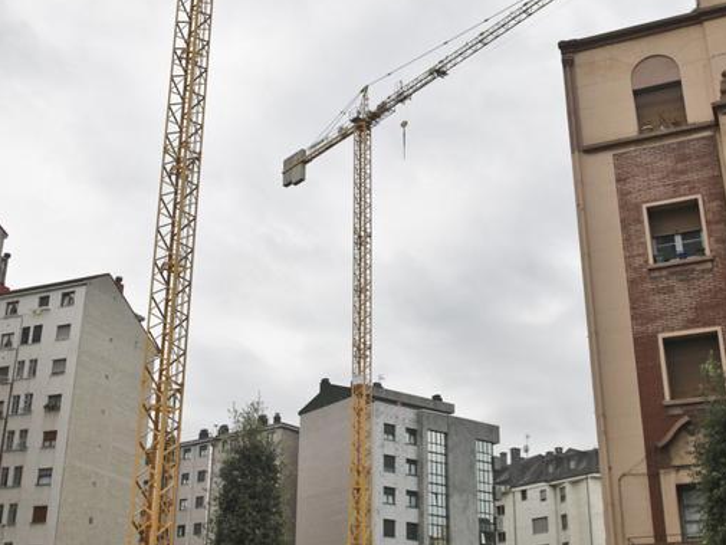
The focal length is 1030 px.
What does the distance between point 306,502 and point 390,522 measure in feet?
23.0

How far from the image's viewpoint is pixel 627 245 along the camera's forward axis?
24186 millimetres

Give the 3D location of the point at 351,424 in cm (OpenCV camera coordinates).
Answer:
(-80, 1023, 6996)

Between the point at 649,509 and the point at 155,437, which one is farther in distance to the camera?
the point at 155,437

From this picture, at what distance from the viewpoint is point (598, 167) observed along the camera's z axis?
25425 millimetres

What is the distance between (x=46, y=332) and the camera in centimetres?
6907

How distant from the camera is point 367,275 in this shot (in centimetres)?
7113

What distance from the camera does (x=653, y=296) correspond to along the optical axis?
23.5 metres

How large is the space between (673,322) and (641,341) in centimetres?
80

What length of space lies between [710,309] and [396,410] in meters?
58.3

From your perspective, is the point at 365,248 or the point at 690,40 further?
the point at 365,248

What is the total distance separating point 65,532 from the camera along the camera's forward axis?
6363 centimetres

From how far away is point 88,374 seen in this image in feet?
224

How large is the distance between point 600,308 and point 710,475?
727 cm

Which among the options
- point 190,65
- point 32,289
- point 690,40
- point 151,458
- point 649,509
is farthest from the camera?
point 32,289

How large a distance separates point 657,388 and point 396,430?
57.8m

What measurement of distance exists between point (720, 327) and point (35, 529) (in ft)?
171

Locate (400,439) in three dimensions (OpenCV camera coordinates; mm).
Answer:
(2819, 12678, 79310)

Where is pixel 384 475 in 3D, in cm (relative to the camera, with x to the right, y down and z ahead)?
(157, 1503, 7736)

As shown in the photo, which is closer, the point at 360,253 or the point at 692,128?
the point at 692,128

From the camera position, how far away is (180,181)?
47066mm

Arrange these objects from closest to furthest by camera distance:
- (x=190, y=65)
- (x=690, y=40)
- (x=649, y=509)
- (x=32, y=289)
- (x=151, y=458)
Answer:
(x=649, y=509)
(x=690, y=40)
(x=151, y=458)
(x=190, y=65)
(x=32, y=289)

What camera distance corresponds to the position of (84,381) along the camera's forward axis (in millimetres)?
67675
